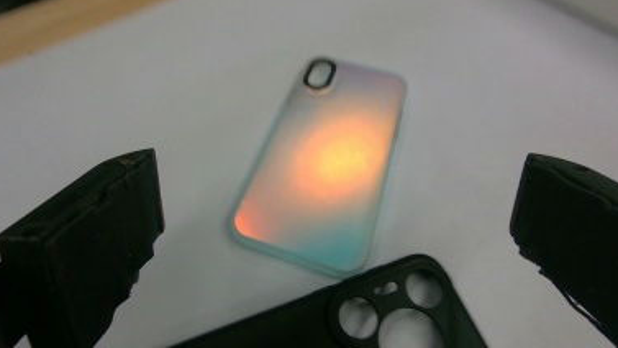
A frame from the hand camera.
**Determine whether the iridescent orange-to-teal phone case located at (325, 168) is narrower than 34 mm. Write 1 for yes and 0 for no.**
0

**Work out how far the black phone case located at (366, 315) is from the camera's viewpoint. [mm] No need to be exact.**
It's roughly 165 mm from the lens.

